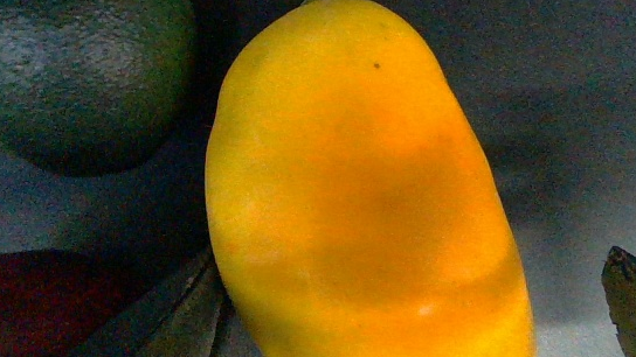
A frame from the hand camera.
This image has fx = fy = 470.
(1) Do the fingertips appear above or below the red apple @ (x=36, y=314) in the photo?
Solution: above
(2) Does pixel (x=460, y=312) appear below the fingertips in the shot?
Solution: yes
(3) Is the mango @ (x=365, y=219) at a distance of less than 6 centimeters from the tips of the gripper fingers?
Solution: yes
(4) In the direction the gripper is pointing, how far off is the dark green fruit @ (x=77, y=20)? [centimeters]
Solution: around 1.3 centimeters
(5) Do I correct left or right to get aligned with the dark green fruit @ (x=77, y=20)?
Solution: left
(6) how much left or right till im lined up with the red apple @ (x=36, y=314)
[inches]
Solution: 2.7 inches to the left
